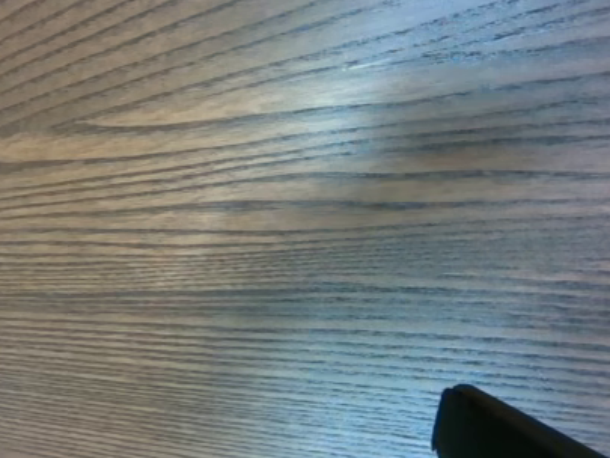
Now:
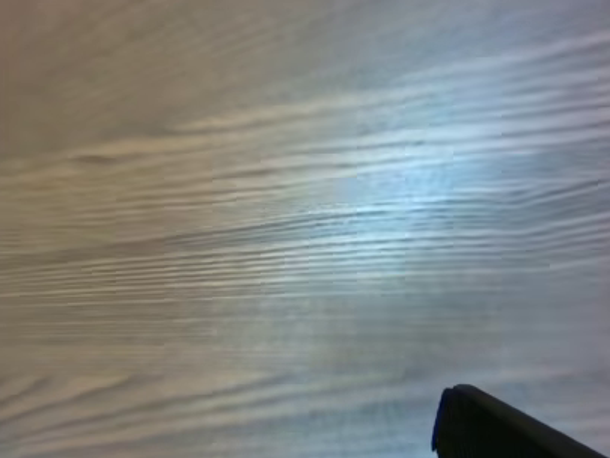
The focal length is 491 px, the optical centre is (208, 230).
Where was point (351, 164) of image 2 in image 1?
[402, 205]
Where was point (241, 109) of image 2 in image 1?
[206, 92]
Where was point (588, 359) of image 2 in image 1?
out of view
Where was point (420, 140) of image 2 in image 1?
[539, 170]
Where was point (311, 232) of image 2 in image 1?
[327, 309]
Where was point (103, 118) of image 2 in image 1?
out of view
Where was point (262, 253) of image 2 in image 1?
[250, 332]
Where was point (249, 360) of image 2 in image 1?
out of view
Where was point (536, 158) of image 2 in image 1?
out of view
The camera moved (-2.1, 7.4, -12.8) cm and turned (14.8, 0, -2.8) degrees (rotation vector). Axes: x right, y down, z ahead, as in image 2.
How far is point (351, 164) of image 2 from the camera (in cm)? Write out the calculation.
Match in image 1: (402, 205)
Lens distortion: small
With the camera's turn undone = (402, 205) rotated by (-14.8, 0, 2.8) degrees = (404, 343)
Shift in y = 343 − 164 = 179 px
Pixels from centre = 343 − 230 = 113 px
Depth = (focal length × move down − pixels from centre × move ahead) / shift = (491 × 7.4 − 113 × (-12.8)) / 179 = (3633.4 − (-1446.4)) / 179 = 5079.8 / 179 = 28.4 cm
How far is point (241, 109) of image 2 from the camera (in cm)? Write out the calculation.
Match in image 1: (206, 92)
Lens distortion: small
With the camera's turn undone = (206, 92) rotated by (-14.8, 0, 2.8) degrees = (210, 222)
Shift in y = 222 − 109 = 113 px
Pixels from centre = 222 − 230 = -8 px
Depth = (focal length × move down − pixels from centre × move ahead) / shift = (491 × 7.4 − (-8) × (-12.8)) / 113 = (3633.4 − 102.4) / 113 = 3531 / 113 = 31.2 cm
